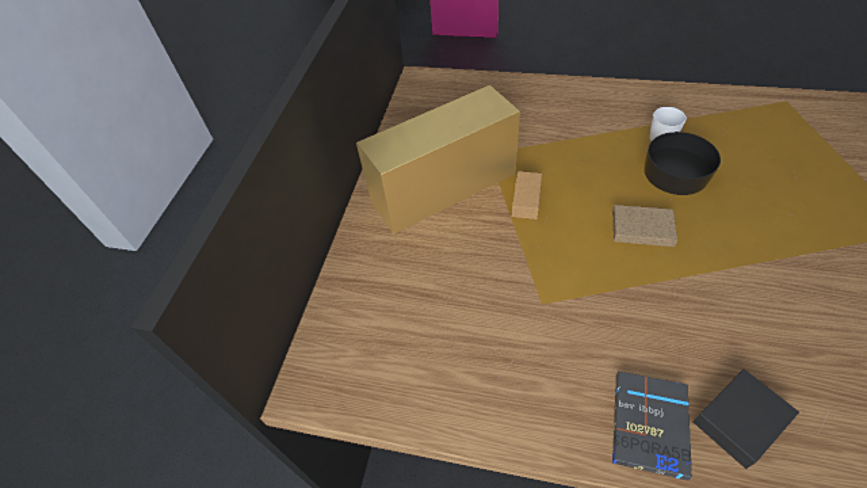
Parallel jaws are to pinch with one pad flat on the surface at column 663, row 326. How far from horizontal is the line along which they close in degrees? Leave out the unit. 90
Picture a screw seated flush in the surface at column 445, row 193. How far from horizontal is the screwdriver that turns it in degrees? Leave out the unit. 0
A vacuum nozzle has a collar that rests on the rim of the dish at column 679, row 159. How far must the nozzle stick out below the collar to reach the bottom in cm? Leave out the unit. 3.1
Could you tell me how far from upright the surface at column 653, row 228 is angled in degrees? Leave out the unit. 90
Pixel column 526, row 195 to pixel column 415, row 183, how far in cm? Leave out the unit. 17.2
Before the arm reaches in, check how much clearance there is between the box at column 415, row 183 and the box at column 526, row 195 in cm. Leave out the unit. 1.6
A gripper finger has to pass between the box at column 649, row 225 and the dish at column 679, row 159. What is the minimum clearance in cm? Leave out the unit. 4.4
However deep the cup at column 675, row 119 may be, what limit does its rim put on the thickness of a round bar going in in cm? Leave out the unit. 4.7
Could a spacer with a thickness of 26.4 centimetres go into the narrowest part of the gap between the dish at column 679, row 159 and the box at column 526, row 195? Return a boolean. False
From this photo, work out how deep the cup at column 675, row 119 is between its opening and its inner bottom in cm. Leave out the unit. 4.2
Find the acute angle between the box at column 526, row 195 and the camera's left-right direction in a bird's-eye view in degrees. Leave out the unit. 78
